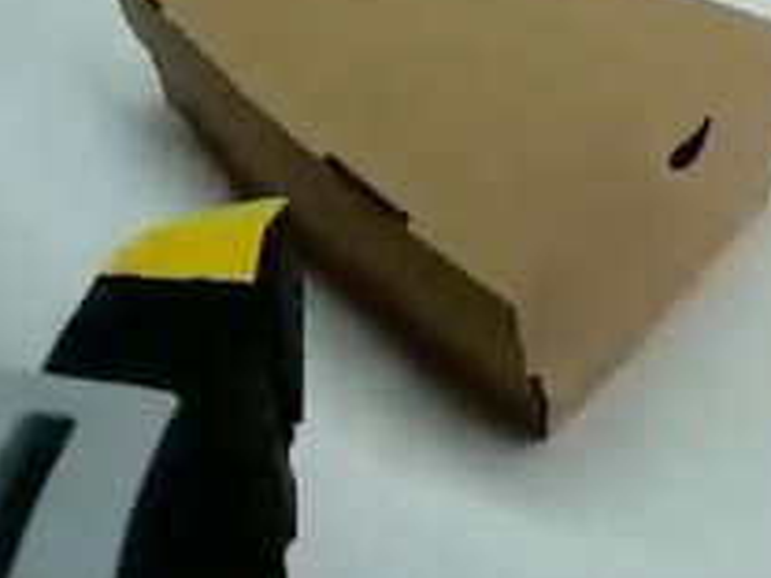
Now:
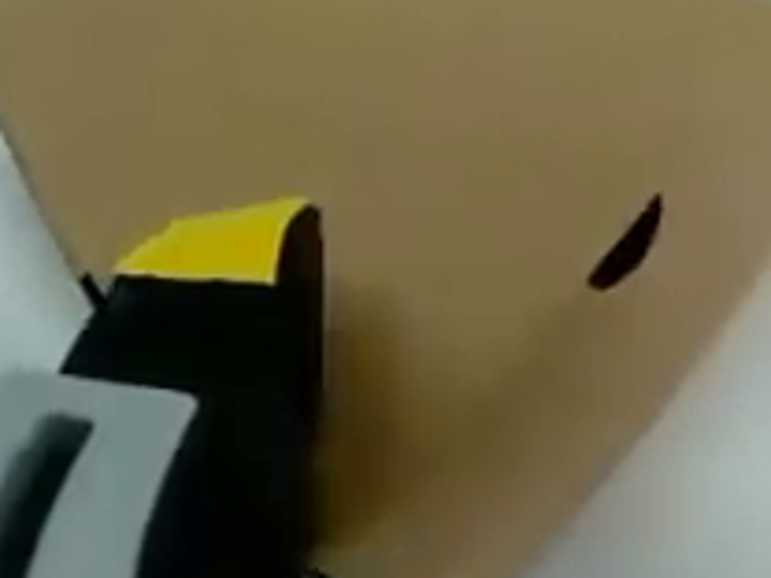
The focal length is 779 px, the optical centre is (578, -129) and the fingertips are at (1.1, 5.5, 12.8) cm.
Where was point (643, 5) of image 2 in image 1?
[685, 19]
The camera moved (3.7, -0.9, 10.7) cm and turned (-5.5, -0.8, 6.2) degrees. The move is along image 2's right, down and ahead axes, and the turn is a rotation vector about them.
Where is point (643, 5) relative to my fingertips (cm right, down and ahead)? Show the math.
In image 1: (685, 19)
Lens distortion: small
With the camera's turn undone = (685, 19) rotated by (5.5, 0.8, -6.2) degrees = (706, -70)
Shift in y = -70 − 5 = -75 px
Pixels from centre = -70 − (-129) = 59 px
Depth = (focal length × move down − pixels from centre × move ahead) ÷ shift = (779 × (-0.9) − 59 × 10.7) ÷ (-75) = (-701.1 − 631.3) ÷ (-75) = -1332.4 ÷ (-75) = 17.8 cm
Right of the camera = (x − centre x) × depth ÷ focal length = (643 − 578) × 17.8 ÷ 779 = 1.5 cm
Down from the camera = (y − centre y) × depth ÷ focal length = (5 − (-129)) × 17.8 ÷ 779 = 3.1 cm
Offset = (right, down, depth) − fingertips = (1.5, 3.1, 17.8) − (1.1, 5.5, 12.8) = (0.4, -2.4, 5.0) cm
Between the fingers? no
